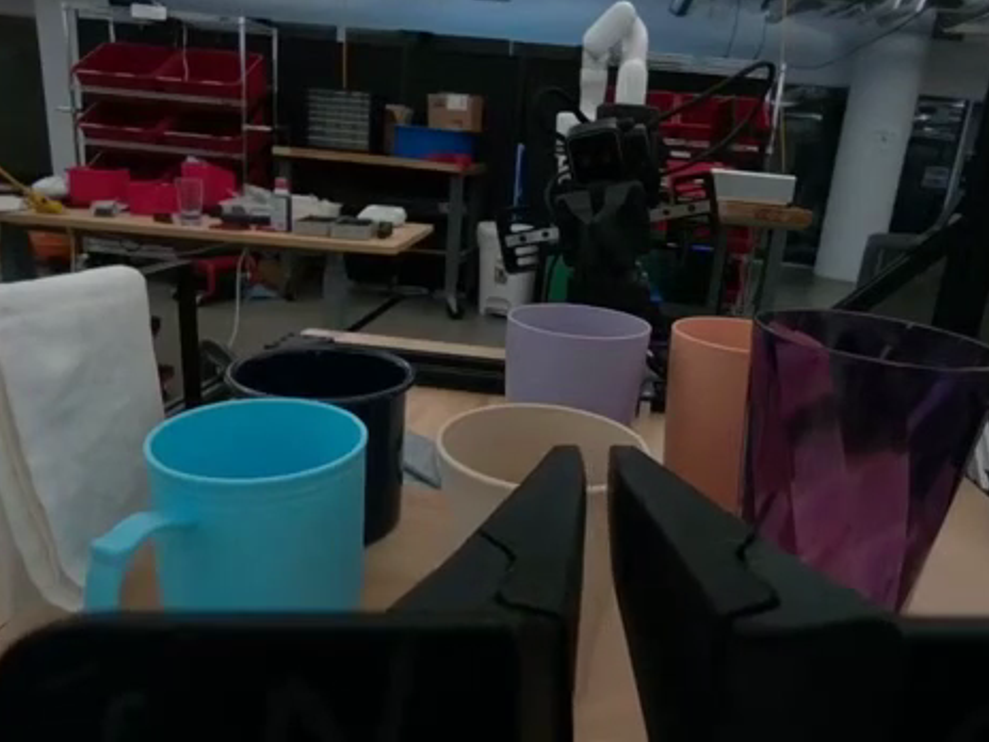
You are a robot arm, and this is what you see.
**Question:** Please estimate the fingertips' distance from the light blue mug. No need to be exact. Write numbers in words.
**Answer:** eight inches

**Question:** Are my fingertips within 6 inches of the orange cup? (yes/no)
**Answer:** no

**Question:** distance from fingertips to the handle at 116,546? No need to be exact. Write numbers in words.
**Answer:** eight inches

